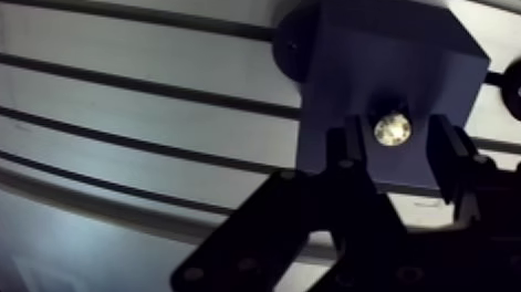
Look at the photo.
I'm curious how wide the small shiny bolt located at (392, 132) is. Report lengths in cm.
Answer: Approx. 1.6 centimetres
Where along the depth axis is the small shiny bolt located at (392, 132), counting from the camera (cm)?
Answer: Approx. 17.9 centimetres
